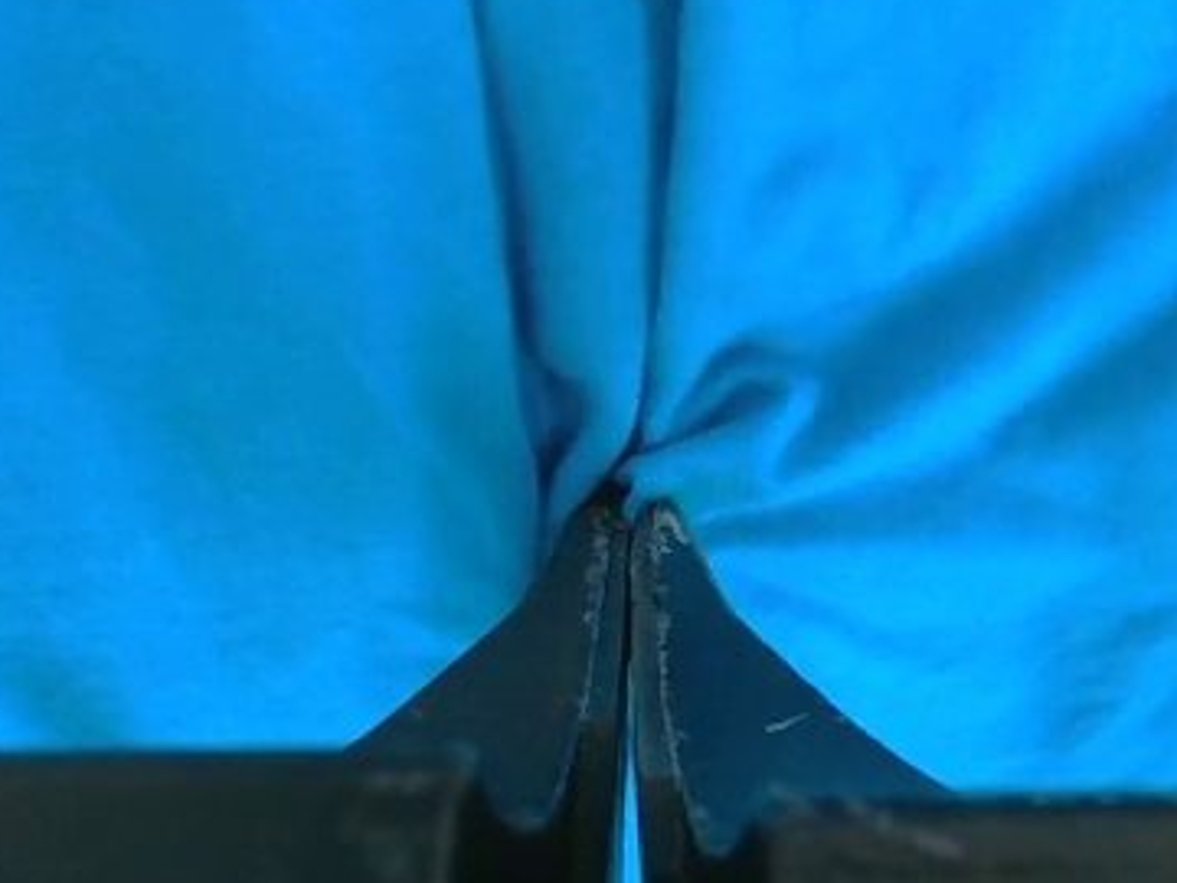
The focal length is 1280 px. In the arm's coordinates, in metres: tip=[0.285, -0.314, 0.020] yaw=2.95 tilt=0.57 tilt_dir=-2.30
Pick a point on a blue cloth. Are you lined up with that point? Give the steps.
Blue cloth: pixel (639, 446)
Spot straight below the gripper: (619, 524)
Error right in the image ≈ 0.002 m
Error up in the image ≈ 0.010 m
Image right, in the arm's axes = (cos(yaw), sin(yaw)) = (cos(2.95), sin(2.95)) = (-0.982, 0.190)
Image up, in the arm's axes = (-sin(yaw), cos(yaw)) = (-0.190, -0.982)
Move = error right * image right + error up * image up = 0.002 * (-0.982, 0.190) + 0.010 * (-0.190, -0.982) = (-0.004, -0.009) m
New position = tip + move = (0.285, -0.314) + (-0.004, -0.009) = (0.281, -0.323) m
Length of the move = sqrt((-0.004)^2 + (-0.009)^2) = 0.010 m
Lined up (within 0.02 m)? 0.010 < 0.02, so yes
